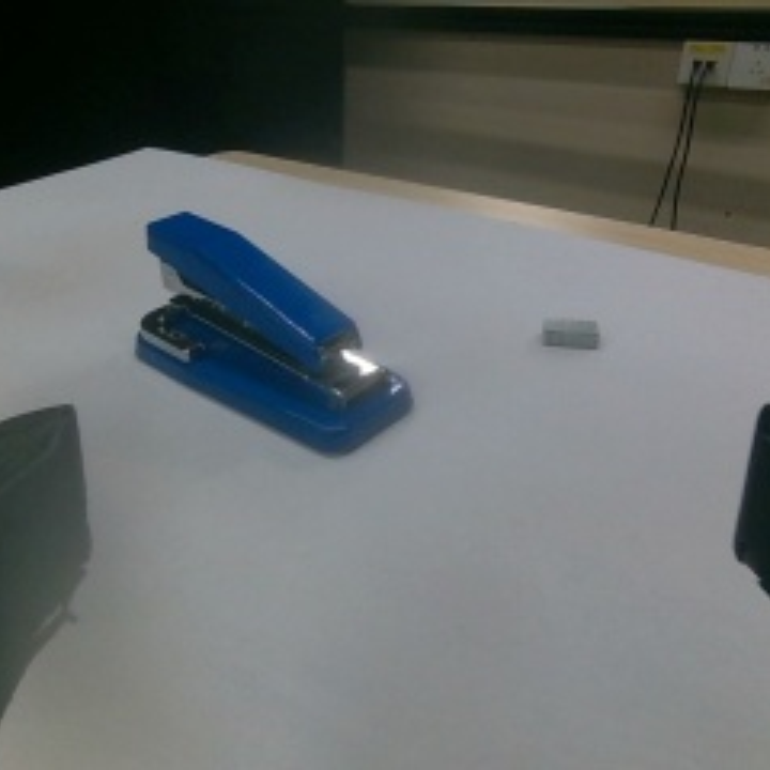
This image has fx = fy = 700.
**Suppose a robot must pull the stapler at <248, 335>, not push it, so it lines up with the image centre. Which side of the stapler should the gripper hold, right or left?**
Right.

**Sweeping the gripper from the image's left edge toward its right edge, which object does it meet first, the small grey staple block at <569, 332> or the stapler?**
The stapler.

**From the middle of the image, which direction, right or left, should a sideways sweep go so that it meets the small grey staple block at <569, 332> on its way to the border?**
Right.

